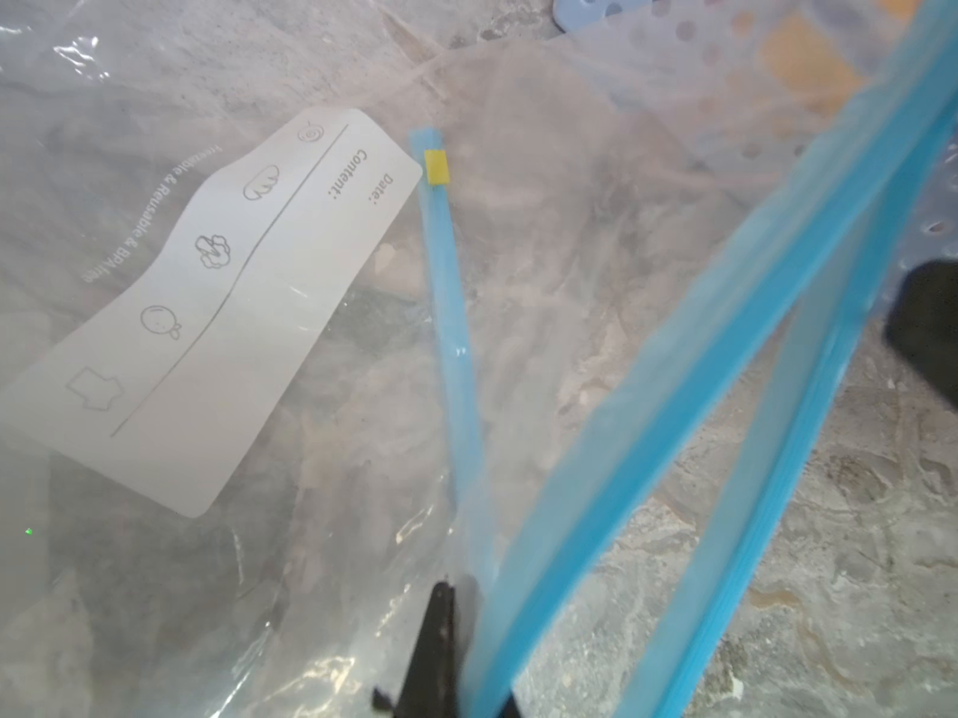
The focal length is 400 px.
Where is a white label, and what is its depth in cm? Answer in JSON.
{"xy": [152, 395], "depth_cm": 13.3}
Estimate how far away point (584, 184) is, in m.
0.19
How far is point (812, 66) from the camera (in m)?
0.15
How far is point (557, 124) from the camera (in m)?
0.19
